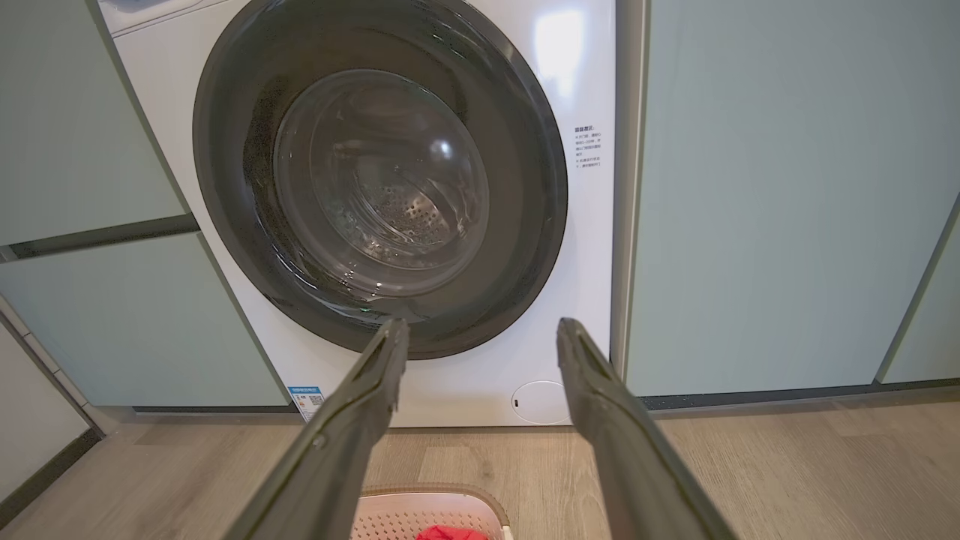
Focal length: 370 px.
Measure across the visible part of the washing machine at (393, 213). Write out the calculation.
Actual size ≈ 59.9 cm
Edges: (193, 213), (611, 213)
Size in pixels = 611 − 193 = 418 px
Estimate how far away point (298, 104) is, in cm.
45.9
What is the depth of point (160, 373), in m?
0.749
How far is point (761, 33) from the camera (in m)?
0.394
